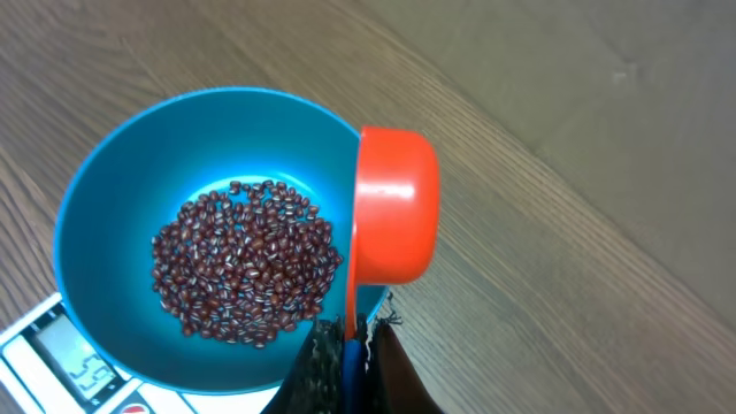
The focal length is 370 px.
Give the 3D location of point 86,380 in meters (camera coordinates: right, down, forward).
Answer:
(-0.163, 0.102, 0.216)

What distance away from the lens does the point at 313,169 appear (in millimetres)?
259

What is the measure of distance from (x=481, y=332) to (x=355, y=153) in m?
0.18

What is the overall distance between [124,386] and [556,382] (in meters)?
0.30

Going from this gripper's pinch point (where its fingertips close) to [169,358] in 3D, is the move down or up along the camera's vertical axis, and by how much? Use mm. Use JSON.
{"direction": "down", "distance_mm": 41}

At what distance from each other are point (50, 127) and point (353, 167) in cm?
25.5

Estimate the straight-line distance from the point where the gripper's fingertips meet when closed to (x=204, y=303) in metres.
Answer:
0.16

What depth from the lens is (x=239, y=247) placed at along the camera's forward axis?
0.786 feet

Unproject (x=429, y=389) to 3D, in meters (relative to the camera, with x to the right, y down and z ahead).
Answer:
(0.047, 0.133, 0.269)

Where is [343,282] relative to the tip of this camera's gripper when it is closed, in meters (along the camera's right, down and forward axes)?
(-0.014, 0.014, 0.145)

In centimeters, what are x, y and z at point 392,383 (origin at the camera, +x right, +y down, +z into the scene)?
(0.5, 3.0, 6.3)

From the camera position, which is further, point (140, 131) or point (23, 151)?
point (23, 151)

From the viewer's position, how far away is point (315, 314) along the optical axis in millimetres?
229

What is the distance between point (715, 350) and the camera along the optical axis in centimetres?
33.4

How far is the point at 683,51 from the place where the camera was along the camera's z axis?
265 mm

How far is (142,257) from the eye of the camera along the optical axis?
8.66 inches

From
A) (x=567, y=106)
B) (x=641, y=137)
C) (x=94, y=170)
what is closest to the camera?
(x=94, y=170)

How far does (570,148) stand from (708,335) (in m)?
0.21

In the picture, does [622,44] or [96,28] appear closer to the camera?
[622,44]

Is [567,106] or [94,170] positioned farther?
[567,106]

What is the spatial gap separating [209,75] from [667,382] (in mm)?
484

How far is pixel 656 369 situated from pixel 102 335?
40.0 centimetres

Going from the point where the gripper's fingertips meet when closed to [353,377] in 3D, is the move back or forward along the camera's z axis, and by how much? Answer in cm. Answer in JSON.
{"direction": "back", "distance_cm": 2.3}

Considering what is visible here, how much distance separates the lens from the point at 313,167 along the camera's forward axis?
0.26 metres

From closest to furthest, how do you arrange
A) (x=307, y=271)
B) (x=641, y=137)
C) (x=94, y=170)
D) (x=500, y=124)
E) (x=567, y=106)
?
(x=94, y=170)
(x=307, y=271)
(x=641, y=137)
(x=567, y=106)
(x=500, y=124)

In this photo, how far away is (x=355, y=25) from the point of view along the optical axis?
0.42 m

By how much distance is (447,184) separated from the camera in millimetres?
352
